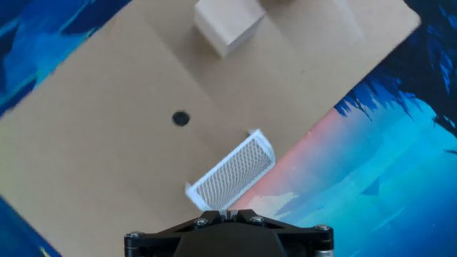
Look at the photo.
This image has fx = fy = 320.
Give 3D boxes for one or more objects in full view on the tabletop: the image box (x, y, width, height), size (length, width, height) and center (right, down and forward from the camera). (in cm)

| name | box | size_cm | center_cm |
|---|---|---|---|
| white mesh basket | [186, 130, 90, 81] | [11.6, 6.0, 6.7] | [0.7, 6.0, 40.9] |

